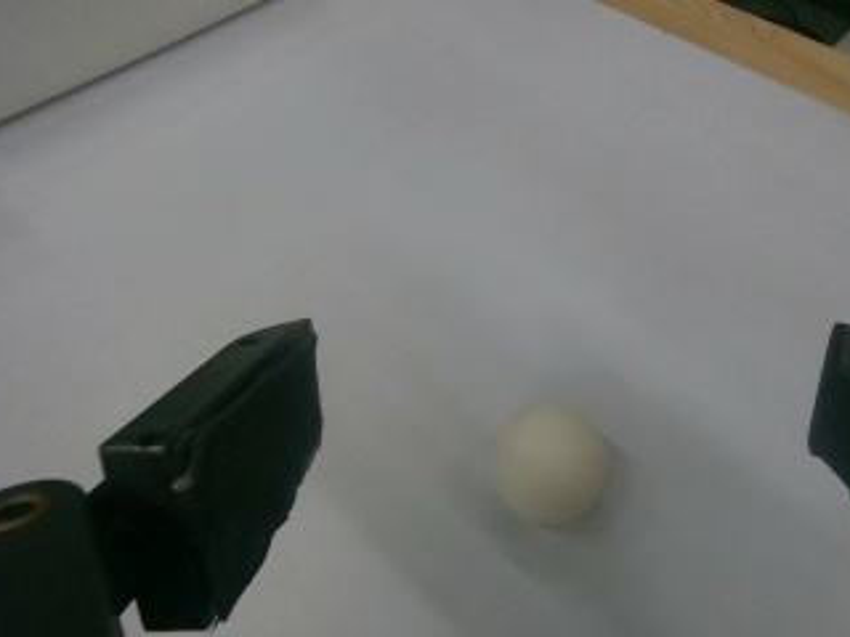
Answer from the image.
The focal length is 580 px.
Can the hand, opened 20 mm, get around the cream-white ball? (yes/no)
Answer:
no
Let me know the depth of the cream-white ball. Report lengths in mm. Reply in plain English.
Answer:
The estimated depth of the cream-white ball from the camera is 183 mm.
